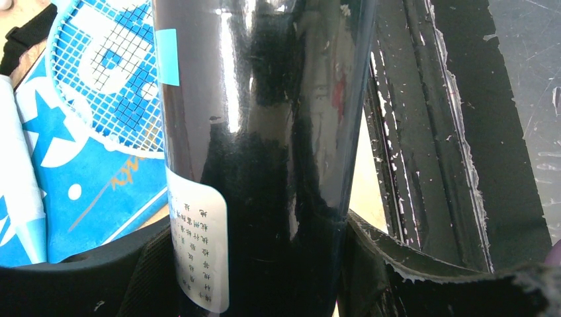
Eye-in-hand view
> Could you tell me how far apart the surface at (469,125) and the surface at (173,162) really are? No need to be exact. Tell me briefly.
Straight-line distance, the surface at (469,125) to the surface at (173,162): 26 cm.
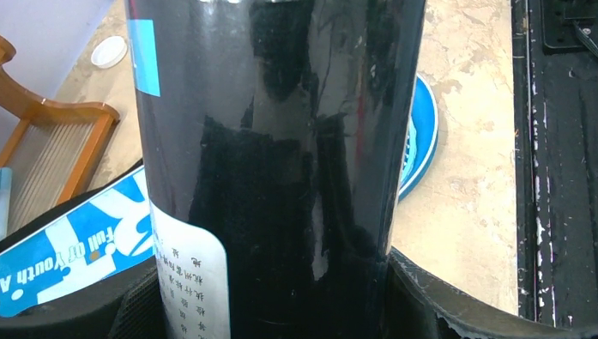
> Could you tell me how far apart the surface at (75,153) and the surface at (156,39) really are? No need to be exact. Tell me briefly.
Straight-line distance, the surface at (75,153) to the surface at (156,39): 56 cm.
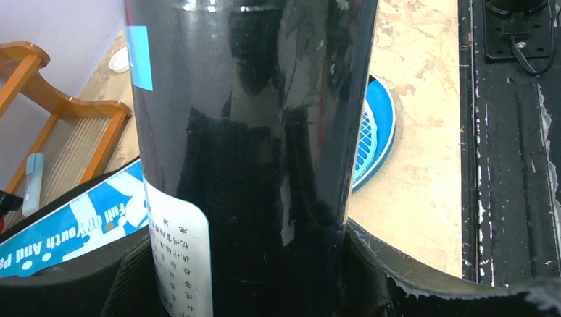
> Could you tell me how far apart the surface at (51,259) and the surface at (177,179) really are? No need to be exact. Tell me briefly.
Straight-line distance, the surface at (51,259) to the surface at (177,179): 45 cm.
